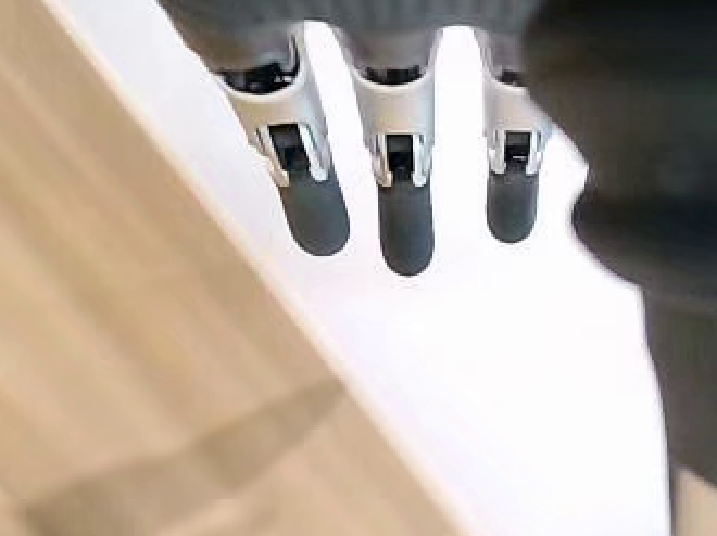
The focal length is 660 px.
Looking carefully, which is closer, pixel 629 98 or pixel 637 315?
pixel 629 98

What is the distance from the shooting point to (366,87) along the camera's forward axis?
111mm

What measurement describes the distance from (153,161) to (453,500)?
117 millimetres

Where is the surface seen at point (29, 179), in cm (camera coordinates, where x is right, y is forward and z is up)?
(-5.6, 12.7, 1.5)

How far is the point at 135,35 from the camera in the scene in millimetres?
176

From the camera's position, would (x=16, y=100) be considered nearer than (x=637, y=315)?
Yes

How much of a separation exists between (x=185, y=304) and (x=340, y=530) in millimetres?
53

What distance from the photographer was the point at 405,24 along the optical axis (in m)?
0.077

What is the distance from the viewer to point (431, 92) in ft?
0.376

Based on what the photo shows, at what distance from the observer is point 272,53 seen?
0.106m

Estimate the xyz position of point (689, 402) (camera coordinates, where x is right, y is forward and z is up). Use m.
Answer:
(0.033, 0.060, -0.013)

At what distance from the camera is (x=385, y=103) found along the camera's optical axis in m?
0.114

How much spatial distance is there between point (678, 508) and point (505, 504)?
12.5 cm

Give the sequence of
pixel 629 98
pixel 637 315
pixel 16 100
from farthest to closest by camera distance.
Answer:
1. pixel 637 315
2. pixel 16 100
3. pixel 629 98

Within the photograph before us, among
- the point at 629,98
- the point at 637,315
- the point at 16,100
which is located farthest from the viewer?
the point at 637,315

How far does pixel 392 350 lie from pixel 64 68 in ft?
0.318

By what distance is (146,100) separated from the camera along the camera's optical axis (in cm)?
17.5

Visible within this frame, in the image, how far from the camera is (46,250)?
4.97 inches

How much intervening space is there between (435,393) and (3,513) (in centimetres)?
10.3

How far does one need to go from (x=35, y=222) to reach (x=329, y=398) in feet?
0.195

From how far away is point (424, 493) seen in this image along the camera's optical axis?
13.2cm

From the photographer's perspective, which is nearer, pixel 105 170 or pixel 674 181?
pixel 674 181

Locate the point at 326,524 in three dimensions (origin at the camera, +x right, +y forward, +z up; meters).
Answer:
(-0.006, 0.129, -0.051)
